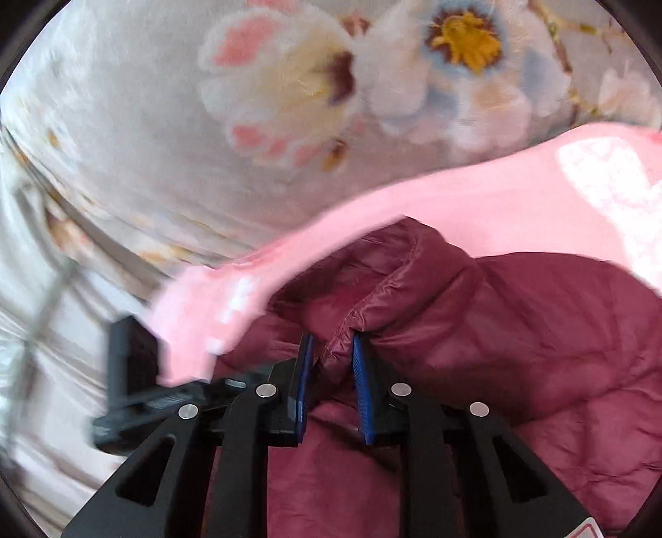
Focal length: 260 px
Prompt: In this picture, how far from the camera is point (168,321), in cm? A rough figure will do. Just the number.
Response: 53

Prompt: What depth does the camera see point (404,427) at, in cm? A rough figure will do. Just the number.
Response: 6

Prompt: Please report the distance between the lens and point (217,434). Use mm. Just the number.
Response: 62

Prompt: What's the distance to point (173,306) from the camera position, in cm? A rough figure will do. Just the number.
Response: 55

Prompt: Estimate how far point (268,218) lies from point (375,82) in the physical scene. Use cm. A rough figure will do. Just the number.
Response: 26

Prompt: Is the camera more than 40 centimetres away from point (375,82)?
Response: No.

